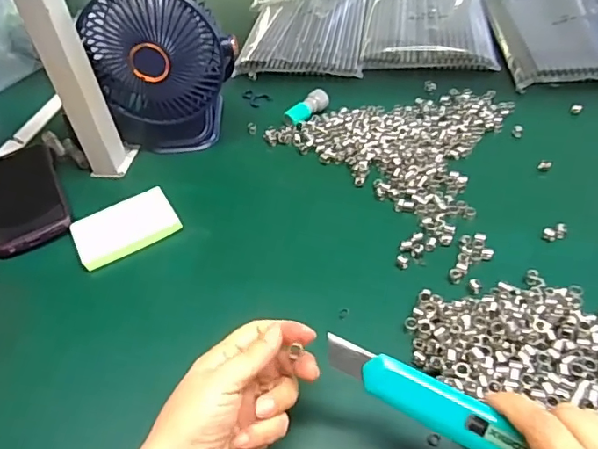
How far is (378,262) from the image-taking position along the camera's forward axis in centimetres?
46.2

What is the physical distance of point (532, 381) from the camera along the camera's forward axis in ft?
1.184

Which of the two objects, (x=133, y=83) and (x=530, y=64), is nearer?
(x=133, y=83)

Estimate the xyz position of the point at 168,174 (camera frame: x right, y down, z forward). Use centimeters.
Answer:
(-14.6, -5.6, 57.4)

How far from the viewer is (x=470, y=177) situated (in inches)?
21.41

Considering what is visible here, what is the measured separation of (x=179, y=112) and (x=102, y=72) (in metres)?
0.088

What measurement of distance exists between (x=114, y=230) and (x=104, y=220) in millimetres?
20

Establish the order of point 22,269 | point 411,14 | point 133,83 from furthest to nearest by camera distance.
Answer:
point 411,14 > point 133,83 > point 22,269

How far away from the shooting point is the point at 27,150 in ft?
2.042

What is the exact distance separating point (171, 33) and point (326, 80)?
232 millimetres

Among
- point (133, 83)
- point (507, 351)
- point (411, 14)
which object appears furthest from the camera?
point (411, 14)

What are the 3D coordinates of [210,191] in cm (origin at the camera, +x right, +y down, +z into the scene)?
(-9.4, -3.6, 54.9)

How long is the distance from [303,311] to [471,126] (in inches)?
12.40

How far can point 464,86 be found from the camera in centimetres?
66.4

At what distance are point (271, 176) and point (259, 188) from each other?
0.077 ft

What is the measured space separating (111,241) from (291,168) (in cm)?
20.3

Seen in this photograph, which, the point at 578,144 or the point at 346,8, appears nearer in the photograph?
the point at 578,144

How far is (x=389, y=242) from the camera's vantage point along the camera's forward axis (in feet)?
1.566

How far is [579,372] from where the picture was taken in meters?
0.364

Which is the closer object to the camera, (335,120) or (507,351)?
(507,351)

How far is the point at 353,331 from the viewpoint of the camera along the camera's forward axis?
1.351 ft

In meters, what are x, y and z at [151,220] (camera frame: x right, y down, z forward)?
(-0.147, -0.004, 0.516)

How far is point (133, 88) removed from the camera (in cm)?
55.6
